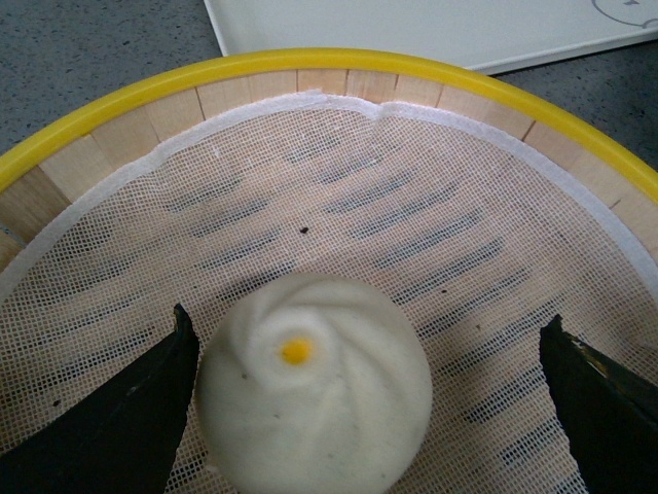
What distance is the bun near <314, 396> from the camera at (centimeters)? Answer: around 8.3 centimetres
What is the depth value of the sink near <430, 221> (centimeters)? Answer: not in the image
